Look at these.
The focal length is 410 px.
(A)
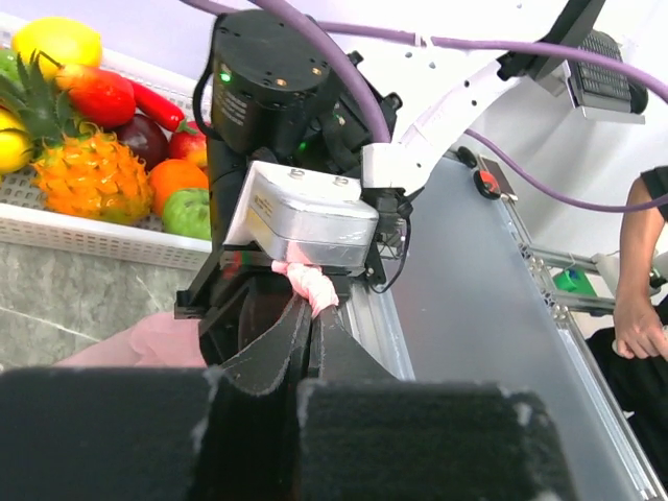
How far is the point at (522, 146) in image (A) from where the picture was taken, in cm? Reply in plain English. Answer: Looking through the camera, the point at (522, 146) in image (A) is about 117.8 cm away.
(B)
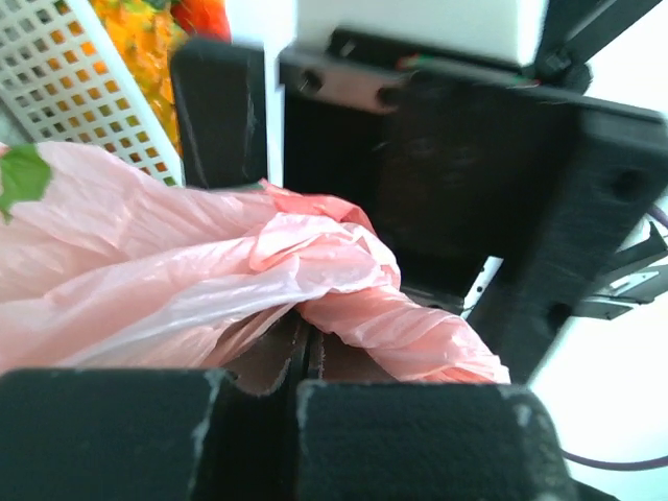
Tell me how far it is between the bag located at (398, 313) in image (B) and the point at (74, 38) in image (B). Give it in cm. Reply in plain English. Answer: As the crow flies, the bag located at (398, 313) in image (B) to the point at (74, 38) in image (B) is 22.9 cm.
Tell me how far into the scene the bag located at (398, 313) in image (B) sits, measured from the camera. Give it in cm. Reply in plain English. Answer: The distance between the lens and the bag located at (398, 313) in image (B) is 9.2 cm.
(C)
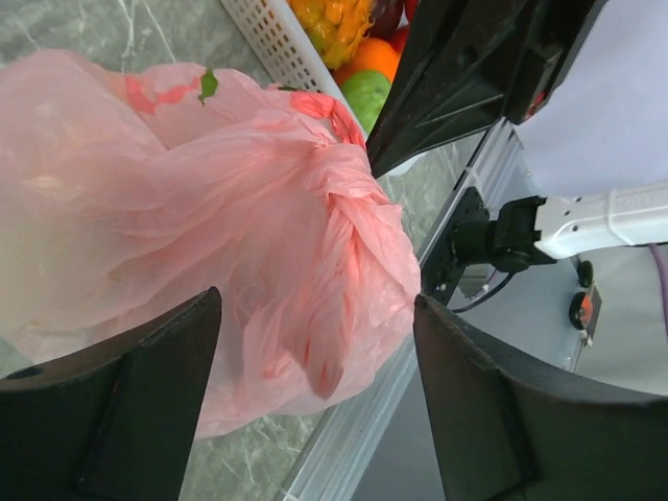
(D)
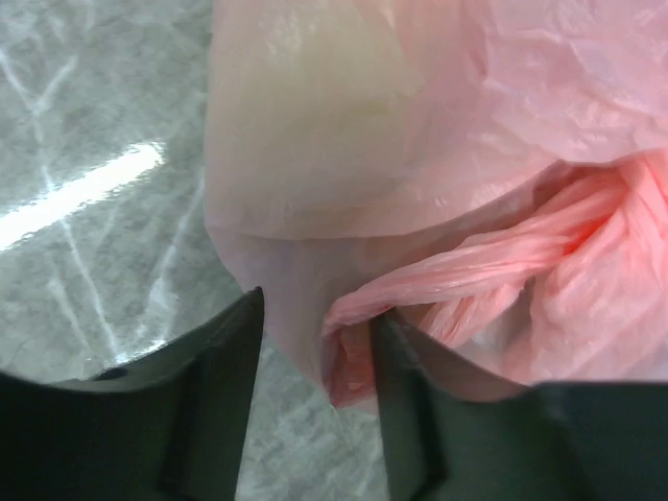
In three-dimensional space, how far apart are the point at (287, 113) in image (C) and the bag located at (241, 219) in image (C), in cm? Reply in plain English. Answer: The estimated distance from the bag located at (241, 219) in image (C) to the point at (287, 113) in image (C) is 5.7 cm.
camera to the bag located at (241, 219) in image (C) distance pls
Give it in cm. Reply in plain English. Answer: The depth of the bag located at (241, 219) in image (C) is 20.7 cm.
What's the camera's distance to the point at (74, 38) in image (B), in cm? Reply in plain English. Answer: The range from the camera to the point at (74, 38) in image (B) is 21.1 cm.
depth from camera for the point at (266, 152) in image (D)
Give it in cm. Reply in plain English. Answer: Looking through the camera, the point at (266, 152) in image (D) is about 17.9 cm away.
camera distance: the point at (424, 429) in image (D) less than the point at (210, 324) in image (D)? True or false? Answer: true
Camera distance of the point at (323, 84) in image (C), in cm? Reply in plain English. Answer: The camera sees the point at (323, 84) in image (C) at a depth of 33.4 cm.
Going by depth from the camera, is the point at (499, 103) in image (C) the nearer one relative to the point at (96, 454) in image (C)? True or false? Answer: false
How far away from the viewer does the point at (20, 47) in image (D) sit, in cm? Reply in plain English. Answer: The range from the camera to the point at (20, 47) in image (D) is 16.3 cm.
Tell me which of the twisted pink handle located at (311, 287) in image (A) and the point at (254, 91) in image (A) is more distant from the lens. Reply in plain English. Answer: Of the twisted pink handle located at (311, 287) in image (A) and the point at (254, 91) in image (A), the more distant from the viewpoint is the point at (254, 91) in image (A).
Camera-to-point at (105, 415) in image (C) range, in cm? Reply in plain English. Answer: From the lens, the point at (105, 415) in image (C) is about 7.6 cm away.
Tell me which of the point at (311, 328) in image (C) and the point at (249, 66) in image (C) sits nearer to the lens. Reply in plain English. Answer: Depth-wise, of the point at (311, 328) in image (C) and the point at (249, 66) in image (C), the nearer is the point at (311, 328) in image (C).
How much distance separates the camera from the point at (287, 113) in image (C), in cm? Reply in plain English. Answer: The point at (287, 113) in image (C) sits 19.0 cm from the camera.
